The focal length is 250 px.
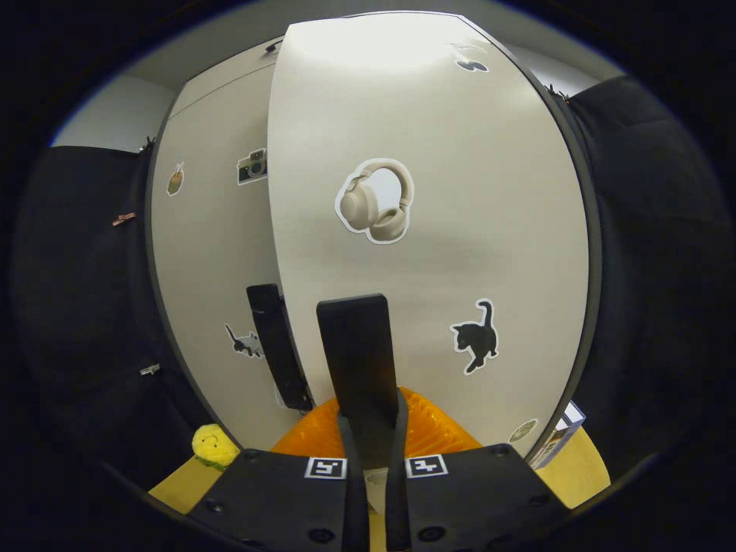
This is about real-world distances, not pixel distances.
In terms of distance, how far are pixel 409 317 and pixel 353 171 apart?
9.2 cm

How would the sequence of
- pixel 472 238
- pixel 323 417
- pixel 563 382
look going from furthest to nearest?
1. pixel 563 382
2. pixel 472 238
3. pixel 323 417

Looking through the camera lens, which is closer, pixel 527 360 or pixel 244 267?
pixel 527 360

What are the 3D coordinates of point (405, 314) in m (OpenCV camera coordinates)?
(0.021, 0.024, 0.130)

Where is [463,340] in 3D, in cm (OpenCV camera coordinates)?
(5.8, 4.5, 13.7)

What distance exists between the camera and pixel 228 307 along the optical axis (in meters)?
0.233

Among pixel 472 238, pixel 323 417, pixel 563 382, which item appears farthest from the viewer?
pixel 563 382

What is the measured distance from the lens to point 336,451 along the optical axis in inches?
2.83

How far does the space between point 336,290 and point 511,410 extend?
19.2 centimetres

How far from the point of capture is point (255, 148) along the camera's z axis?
194 millimetres

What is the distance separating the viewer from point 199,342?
256 millimetres

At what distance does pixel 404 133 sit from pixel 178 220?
0.897 feet

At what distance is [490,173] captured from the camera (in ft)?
0.390

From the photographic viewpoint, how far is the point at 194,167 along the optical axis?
207mm

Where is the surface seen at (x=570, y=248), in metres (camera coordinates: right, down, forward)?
(0.144, -0.023, 0.131)

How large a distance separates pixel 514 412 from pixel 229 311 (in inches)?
12.12

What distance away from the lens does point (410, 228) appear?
123 millimetres

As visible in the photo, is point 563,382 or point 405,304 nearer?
point 405,304

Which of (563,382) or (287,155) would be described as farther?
(563,382)

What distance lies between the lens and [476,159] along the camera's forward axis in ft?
0.384

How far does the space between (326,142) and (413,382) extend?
167 mm

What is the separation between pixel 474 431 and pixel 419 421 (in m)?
0.126

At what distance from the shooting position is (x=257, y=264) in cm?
21.5
